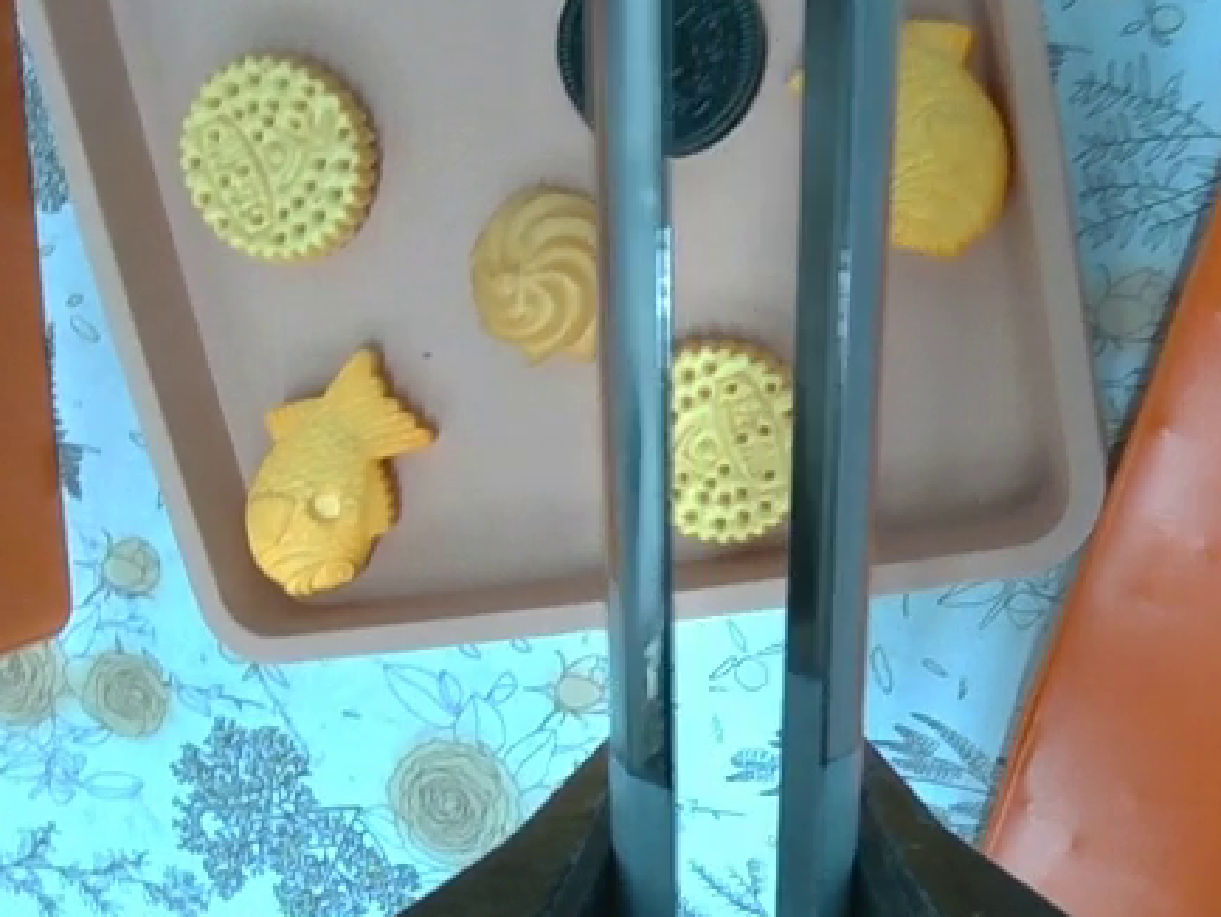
Which is safer from a crop that removes the bottom part of the photo, the golden cookie near <279, 161> or the black cookie near <718, 18>? Answer in JSON.
Answer: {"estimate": "the black cookie"}
Turn this picture upside down. Is the black cookie near <718, 18> then on the right or left of the golden cookie near <279, 161>? Answer in JSON.
Answer: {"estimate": "left"}
To bring the black cookie near <718, 18> into the middle of the view after focusing on the golden cookie near <279, 161>, should I tell the operator to pan right or left? Answer in JSON.
Answer: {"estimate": "right"}
